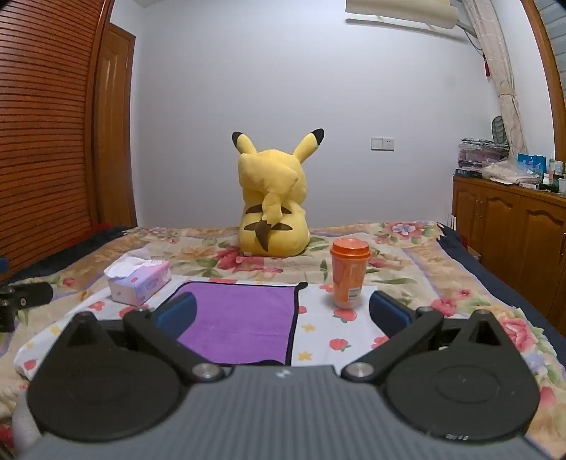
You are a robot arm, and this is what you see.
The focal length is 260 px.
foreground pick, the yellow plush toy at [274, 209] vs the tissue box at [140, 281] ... The tissue box
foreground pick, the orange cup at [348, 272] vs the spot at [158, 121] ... The orange cup at [348, 272]
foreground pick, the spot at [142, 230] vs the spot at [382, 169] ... The spot at [142, 230]
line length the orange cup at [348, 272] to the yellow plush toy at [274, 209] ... 0.4 m
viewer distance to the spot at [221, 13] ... 1.5 m
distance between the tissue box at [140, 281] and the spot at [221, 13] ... 2.1 m
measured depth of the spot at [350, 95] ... 1.6 m
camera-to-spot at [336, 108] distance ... 1.7 m
